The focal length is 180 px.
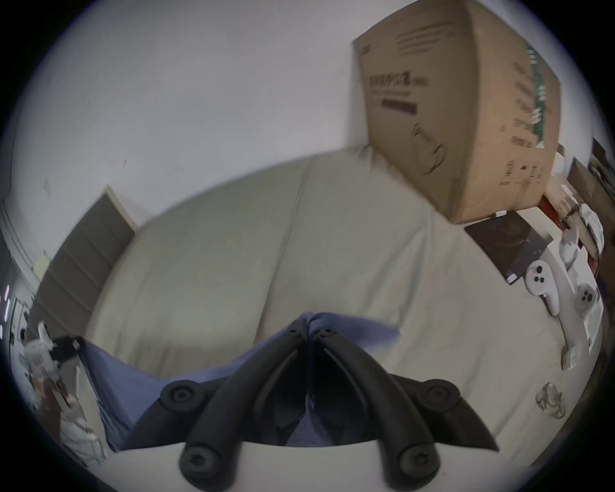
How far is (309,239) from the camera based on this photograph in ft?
1.247

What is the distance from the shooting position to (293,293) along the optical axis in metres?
0.301

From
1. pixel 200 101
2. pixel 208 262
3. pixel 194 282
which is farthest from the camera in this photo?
pixel 200 101

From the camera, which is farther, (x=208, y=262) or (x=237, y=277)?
(x=208, y=262)

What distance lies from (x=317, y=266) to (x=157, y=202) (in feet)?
3.504

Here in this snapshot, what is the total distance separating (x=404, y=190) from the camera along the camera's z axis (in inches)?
17.05

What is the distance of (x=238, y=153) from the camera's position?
2.392ft

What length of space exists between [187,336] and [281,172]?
64.0 centimetres

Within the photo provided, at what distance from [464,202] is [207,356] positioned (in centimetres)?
57.1

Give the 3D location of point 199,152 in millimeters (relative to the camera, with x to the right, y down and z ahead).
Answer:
(-508, -442, 687)

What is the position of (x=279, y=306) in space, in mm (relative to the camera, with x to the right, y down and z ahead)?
(-47, 100, 289)

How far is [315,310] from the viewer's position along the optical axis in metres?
0.271

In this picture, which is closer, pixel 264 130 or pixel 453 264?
pixel 453 264

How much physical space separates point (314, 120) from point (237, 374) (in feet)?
2.775

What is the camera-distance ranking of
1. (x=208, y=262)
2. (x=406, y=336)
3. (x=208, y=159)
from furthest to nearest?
(x=208, y=159), (x=208, y=262), (x=406, y=336)

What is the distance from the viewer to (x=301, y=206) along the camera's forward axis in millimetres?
472

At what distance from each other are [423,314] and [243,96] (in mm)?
898

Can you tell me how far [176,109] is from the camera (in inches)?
20.21

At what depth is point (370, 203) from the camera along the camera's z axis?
420mm

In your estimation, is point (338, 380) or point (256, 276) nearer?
point (338, 380)

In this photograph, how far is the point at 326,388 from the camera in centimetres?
7.4

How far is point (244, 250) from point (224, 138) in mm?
599

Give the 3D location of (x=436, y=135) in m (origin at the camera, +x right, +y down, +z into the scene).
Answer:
(0.284, -0.246, 0.285)
